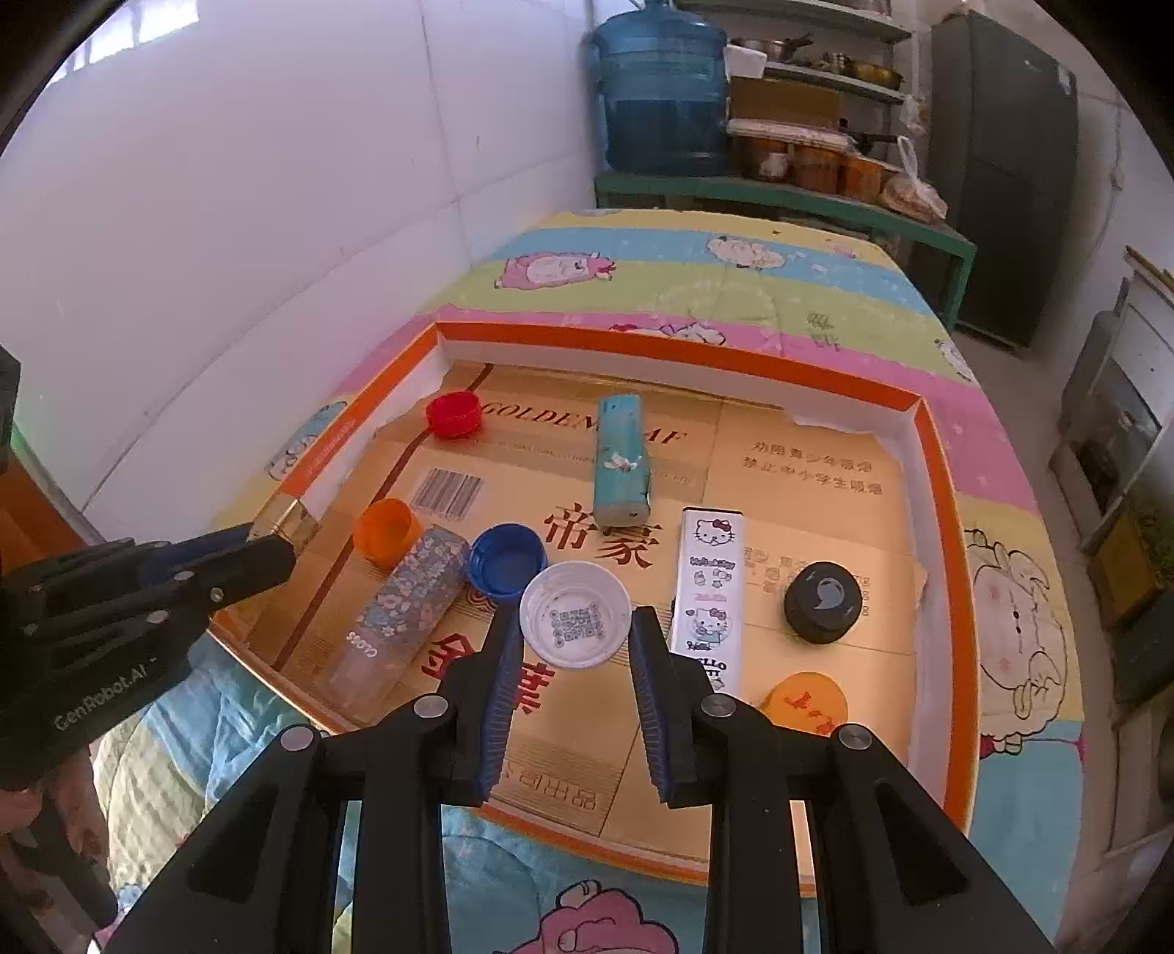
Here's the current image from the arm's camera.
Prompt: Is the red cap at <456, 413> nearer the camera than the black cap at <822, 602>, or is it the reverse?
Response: The black cap

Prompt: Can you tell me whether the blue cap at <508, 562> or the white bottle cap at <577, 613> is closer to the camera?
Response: The white bottle cap

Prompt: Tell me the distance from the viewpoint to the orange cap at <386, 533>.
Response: About 18.5 cm

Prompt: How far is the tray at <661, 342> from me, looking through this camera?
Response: About 23.1 cm

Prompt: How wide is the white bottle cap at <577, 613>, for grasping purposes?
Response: About 3.0 cm

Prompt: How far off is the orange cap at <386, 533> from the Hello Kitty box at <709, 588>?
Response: About 13.5 cm

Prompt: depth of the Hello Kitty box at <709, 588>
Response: About 15.2 cm

